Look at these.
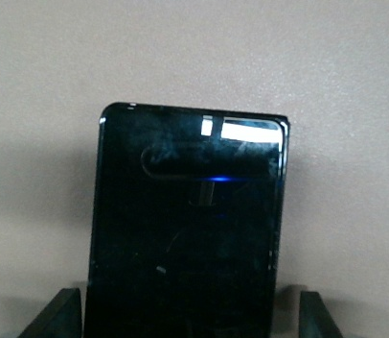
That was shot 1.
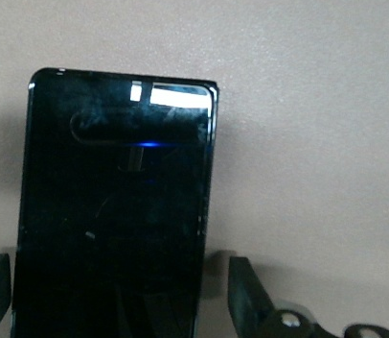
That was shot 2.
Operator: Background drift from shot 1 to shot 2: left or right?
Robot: Left
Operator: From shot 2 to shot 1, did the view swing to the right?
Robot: No
